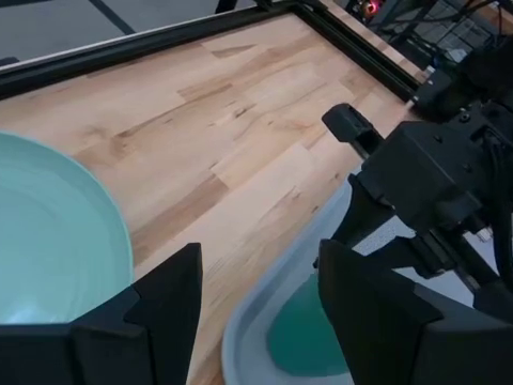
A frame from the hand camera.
Q: lateral offset of the plate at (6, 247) from the end effector's fingertips. A rough figure will do. Reply in plain English.
Best guess: 192 mm left.

In the direction the fingers point, how far is the plate ahead of the jaws? A rough figure will do. Reply in plain English.
About 153 mm along the axis.

